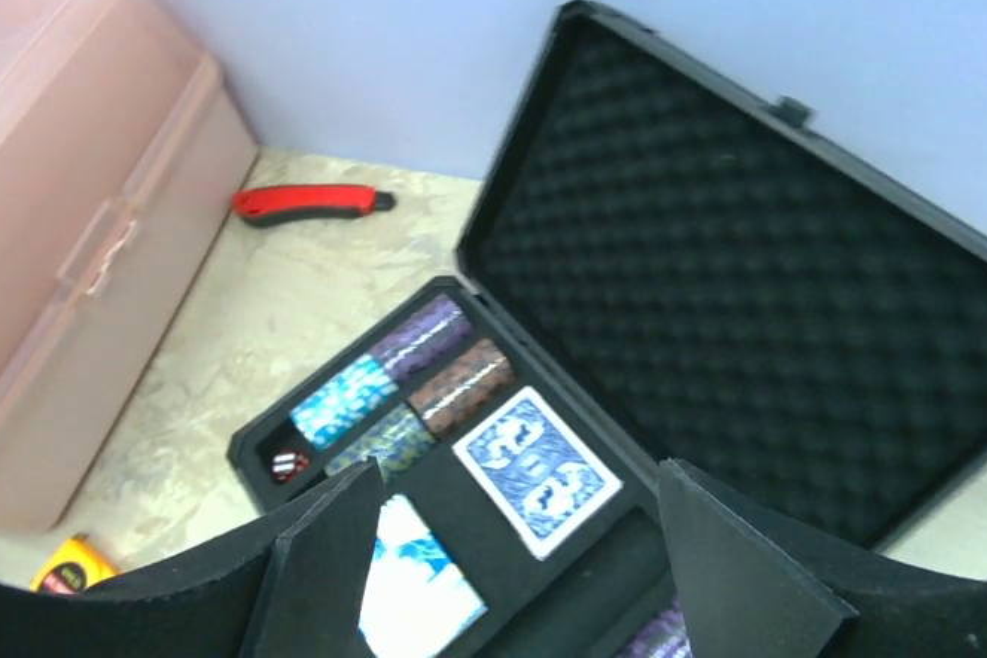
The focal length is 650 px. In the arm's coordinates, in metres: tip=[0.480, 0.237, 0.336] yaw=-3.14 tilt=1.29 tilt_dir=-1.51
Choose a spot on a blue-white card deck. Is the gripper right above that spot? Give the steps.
Blue-white card deck: at (538, 471)
Where the gripper would land: (605, 613)
Offset right in the image ≈ -0.035 m
Offset up in the image ≈ 0.080 m
Image right, in the arm's axes = (cos(yaw), sin(yaw)) = (cos(-3.14), sin(-3.14)) = (-1.000, -0.002)
Image up, in the arm's axes = (-sin(yaw), cos(yaw)) = (0.002, -1.000)
Move = offset right × image right + offset up × image up = -0.035 × (-1.000, -0.002) + 0.080 × (0.002, -1.000) = (0.035, -0.080) m
Target = tip + move = (0.480, 0.237) + (0.035, -0.080) = (0.515, 0.157) m
Length of the move = √(0.035² + (-0.080)²) = 0.087 m
Lined up (within 0.02 m)? 0.087 ≥ 0.02, so no
